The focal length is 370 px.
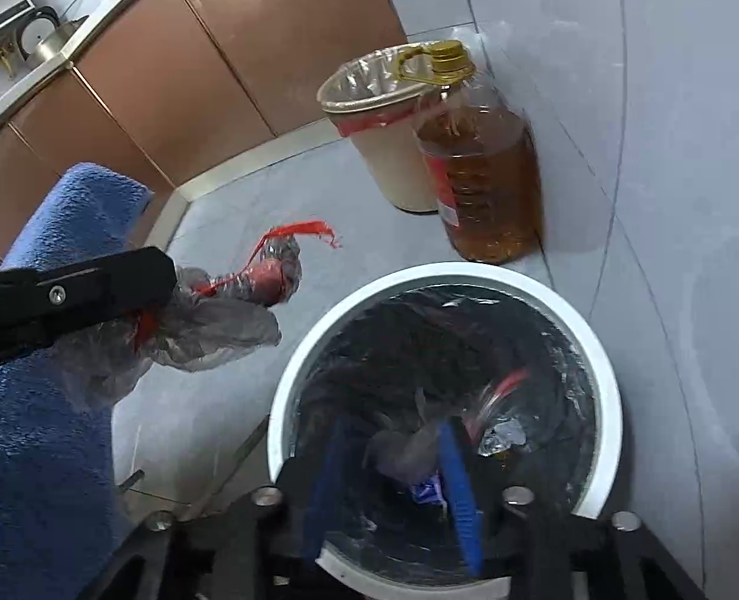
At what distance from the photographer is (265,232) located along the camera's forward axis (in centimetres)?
89.8

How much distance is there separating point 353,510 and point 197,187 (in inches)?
48.21

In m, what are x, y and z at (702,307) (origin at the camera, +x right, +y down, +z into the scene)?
(0.153, -0.002, 0.117)

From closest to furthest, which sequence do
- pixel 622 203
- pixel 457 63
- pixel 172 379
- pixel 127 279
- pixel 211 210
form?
1. pixel 127 279
2. pixel 622 203
3. pixel 457 63
4. pixel 172 379
5. pixel 211 210

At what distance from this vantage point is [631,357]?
0.224m

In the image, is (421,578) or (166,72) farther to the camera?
(166,72)

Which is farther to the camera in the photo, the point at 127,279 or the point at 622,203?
the point at 622,203

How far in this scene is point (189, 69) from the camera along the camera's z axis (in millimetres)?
785

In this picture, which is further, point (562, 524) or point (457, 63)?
point (457, 63)

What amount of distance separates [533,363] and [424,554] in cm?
18.1

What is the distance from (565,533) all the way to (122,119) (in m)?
1.347

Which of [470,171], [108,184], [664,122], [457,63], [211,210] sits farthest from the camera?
[211,210]

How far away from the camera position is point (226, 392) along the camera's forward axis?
0.663m

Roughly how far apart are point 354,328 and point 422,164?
387 mm

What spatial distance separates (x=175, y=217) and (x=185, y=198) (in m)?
0.094

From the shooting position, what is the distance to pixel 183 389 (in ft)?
2.336

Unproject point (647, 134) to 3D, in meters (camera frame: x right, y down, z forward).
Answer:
(0.141, -0.092, 0.136)

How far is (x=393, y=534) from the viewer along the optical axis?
0.788 ft

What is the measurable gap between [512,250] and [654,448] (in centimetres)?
43.7

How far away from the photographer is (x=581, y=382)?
21.7 cm

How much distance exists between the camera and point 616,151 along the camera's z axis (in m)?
0.183

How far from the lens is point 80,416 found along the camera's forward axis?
0.529 feet

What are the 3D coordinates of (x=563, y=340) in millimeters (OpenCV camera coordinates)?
(137, 26, 233)
